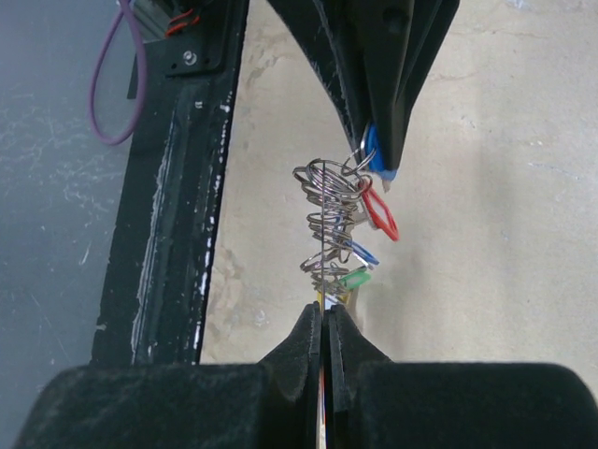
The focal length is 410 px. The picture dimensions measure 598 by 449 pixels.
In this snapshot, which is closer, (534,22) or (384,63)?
(384,63)

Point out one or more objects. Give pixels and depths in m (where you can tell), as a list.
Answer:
- blue-tagged key (377,161): 0.174 m
- green tag (356,279)

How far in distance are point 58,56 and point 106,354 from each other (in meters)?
0.365

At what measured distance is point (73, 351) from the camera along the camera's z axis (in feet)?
1.306

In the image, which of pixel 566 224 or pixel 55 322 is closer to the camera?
pixel 566 224

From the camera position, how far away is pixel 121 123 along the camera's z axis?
1.457ft

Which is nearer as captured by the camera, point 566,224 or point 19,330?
point 566,224

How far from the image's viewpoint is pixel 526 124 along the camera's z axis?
285 mm

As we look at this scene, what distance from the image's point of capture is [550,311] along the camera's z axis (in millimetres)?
252

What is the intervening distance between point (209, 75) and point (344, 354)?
383 mm

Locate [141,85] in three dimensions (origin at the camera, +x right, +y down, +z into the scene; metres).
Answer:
(-0.164, -0.146, 0.442)

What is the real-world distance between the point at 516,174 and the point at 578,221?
0.052m

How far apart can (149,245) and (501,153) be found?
1.035 ft

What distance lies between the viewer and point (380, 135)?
164 millimetres

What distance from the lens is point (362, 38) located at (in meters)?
0.132

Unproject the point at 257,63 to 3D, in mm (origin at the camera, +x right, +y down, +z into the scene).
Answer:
(-39, -156, 399)

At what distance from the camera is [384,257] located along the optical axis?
305 millimetres

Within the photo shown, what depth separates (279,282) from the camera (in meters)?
0.336
